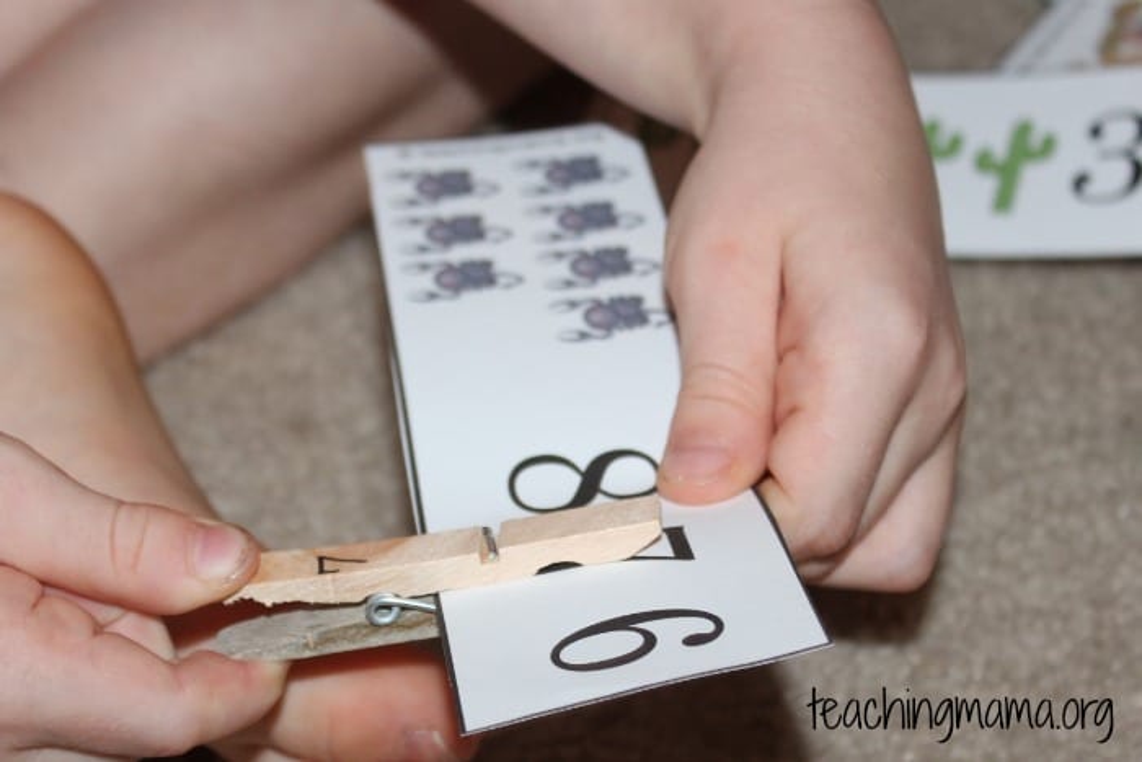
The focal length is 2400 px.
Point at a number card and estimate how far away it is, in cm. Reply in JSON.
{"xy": [562, 420], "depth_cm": 41.8}
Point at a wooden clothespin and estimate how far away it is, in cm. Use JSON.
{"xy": [418, 578], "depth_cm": 37.3}
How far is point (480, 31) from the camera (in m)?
0.537
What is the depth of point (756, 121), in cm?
42.7
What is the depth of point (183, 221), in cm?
51.6
